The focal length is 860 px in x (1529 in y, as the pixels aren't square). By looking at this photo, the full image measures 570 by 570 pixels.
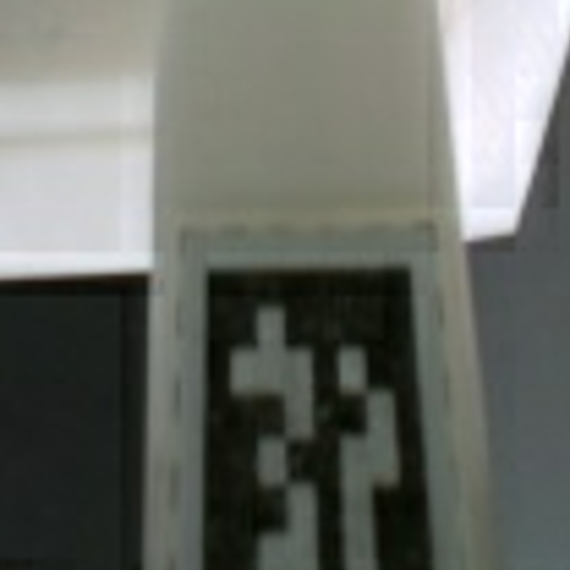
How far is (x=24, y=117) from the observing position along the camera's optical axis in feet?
0.456

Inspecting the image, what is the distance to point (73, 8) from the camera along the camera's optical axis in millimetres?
142

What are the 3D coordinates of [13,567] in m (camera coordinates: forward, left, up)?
(0.278, 0.087, -0.051)

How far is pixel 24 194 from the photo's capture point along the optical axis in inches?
5.76

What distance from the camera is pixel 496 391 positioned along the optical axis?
242mm

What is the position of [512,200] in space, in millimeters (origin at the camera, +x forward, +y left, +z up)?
(154, -40, 9)

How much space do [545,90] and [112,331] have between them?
11.8 centimetres

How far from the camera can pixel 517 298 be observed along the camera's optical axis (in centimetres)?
22.1

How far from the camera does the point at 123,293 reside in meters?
0.212

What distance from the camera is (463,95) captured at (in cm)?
14.1

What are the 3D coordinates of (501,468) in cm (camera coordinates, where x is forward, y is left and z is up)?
(26.2, -6.4, -3.1)

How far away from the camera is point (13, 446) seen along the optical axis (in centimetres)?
24.3

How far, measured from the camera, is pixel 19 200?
14.7 centimetres
